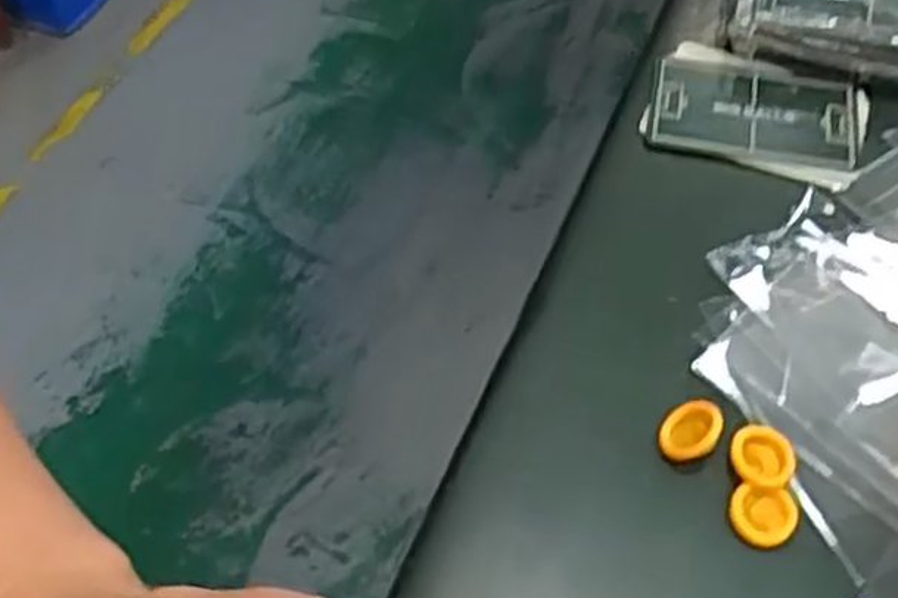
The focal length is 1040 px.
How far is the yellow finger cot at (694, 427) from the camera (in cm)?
33.2
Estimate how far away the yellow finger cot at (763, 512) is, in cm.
31.8
